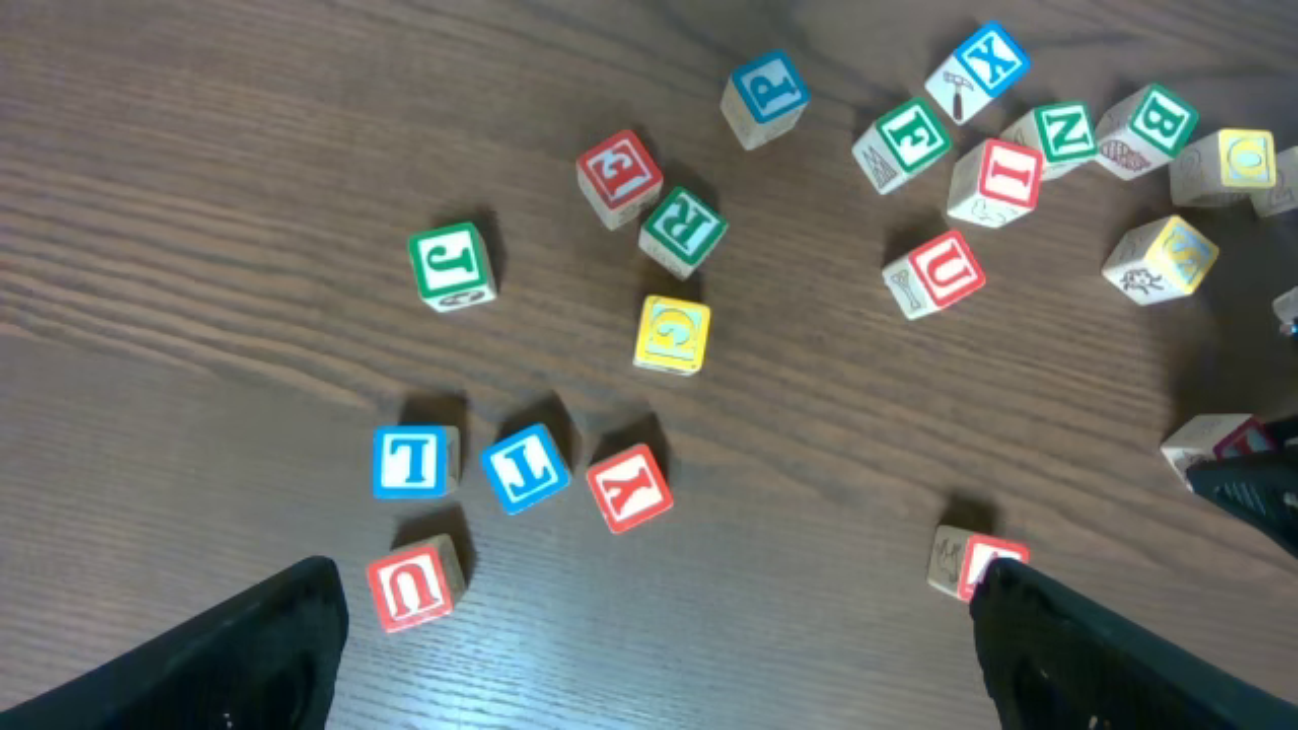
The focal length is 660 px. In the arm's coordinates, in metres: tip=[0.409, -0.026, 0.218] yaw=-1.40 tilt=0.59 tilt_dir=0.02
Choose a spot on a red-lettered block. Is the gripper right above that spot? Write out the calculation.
Red-lettered block: pixel (629, 485)
Where the gripper would land: (606, 498)
Gap right in the picture ≈ 0.010 m
Gap up in the picture ≈ 0.005 m
Picture right, in the arm's axes = (cos(yaw), sin(yaw)) = (cos(-1.40), sin(-1.40)) = (0.170, -0.985)
Picture up, in the arm's axes = (-sin(yaw), cos(yaw)) = (0.985, 0.170)
Move = gap right × picture right + gap up × picture up = 0.010 × (0.170, -0.985) + 0.005 × (0.985, 0.170) = (0.007, -0.009) m
Target = tip + move = (0.409, -0.026) + (0.007, -0.009) = (0.416, -0.035) m
Distance to move = √(0.007² + (-0.009)²) = 0.011 m
Lined up (within 0.02 m)? 0.011 < 0.02, so yes
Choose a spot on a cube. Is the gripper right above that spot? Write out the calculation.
Cube: pixel (988, 61)
Where the gripper would land: (606, 498)
Gap right in the picture ≈ 0.182 m
Gap up in the picture ≈ 0.211 m
Picture right, in the arm's axes = (cos(yaw), sin(yaw)) = (cos(-1.40), sin(-1.40)) = (0.170, -0.985)
Picture up, in the arm's axes = (-sin(yaw), cos(yaw)) = (0.985, 0.170)
Move = gap right × picture right + gap up × picture up = 0.182 × (0.170, -0.985) + 0.211 × (0.985, 0.170) = (0.239, -0.143) m
Target = tip + move = (0.409, -0.026) + (0.239, -0.143) = (0.648, -0.169) m
Distance to move = √(0.239² + (-0.143)²) = 0.279 m
Lined up (within 0.02 m)? 0.279 ≥ 0.02, so no
